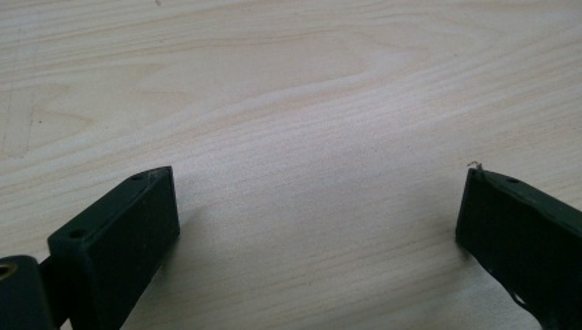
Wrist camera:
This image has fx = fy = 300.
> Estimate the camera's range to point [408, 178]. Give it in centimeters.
10.8 centimeters
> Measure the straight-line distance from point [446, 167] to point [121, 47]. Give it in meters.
0.151 meters
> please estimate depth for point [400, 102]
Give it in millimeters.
123 millimeters
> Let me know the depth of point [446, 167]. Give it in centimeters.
11.0 centimeters
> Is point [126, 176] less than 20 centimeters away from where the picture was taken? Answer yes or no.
yes
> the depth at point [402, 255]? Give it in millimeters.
96 millimeters
